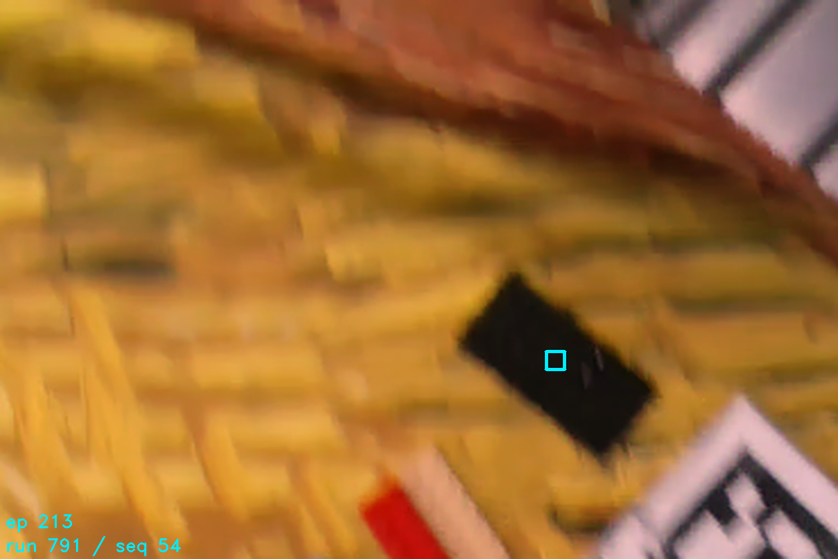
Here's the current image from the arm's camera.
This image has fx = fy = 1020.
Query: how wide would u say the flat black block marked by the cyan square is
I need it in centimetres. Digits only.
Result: 3.0
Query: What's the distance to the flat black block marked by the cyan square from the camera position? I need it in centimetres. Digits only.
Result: 33.8
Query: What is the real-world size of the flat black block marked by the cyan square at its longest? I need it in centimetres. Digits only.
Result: 6.3
